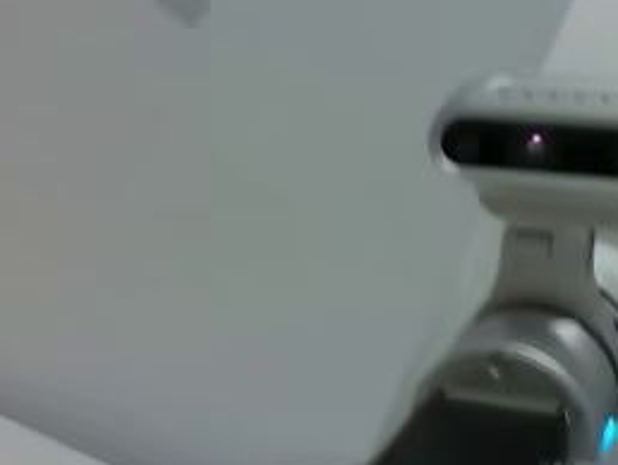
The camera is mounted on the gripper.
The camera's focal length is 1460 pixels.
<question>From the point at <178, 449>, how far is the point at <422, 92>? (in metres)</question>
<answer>The distance is about 0.252m.</answer>
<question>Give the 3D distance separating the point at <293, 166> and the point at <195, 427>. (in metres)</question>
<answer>Close to 0.164m.</answer>
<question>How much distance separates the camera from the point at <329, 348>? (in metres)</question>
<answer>The camera is 0.849m from the point at <329, 348>.</answer>
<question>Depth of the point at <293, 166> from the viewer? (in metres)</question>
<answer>The camera is 0.838m from the point at <293, 166>.</answer>
